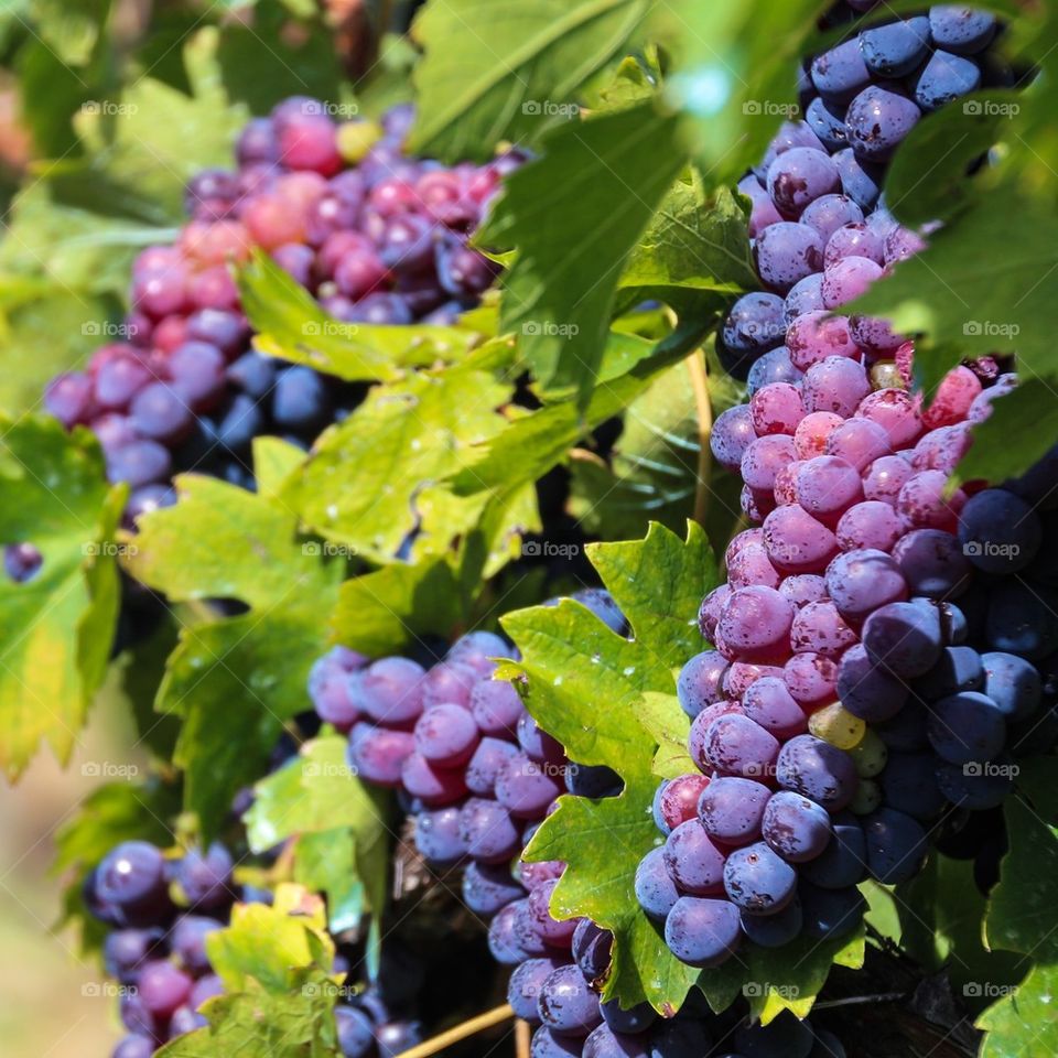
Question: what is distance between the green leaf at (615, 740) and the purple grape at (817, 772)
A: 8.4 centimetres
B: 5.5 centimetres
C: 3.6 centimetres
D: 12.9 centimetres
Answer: B

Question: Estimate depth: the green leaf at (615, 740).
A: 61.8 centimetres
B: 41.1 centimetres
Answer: B

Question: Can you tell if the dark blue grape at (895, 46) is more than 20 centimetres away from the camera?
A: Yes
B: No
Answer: A

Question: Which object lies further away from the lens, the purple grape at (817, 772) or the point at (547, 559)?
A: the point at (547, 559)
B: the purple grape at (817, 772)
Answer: A

